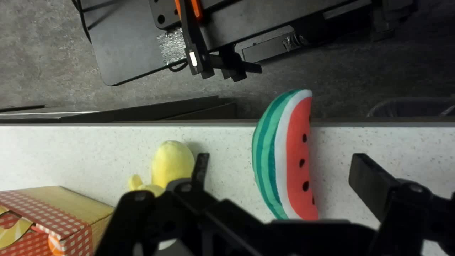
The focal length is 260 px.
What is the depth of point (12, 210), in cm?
33.2
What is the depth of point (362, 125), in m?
0.24
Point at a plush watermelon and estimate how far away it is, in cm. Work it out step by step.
Location: (282, 132)
Edges: (252, 157), (308, 154)
Size in the image = sqrt((308 - 252)^2 + (157 - 154)^2) = 56 px
Actual size: about 4.9 cm
Distance = focal length * actual size / size in the image = 260 * 4.9 / 56 = 22.8 cm
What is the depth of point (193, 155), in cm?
31.6
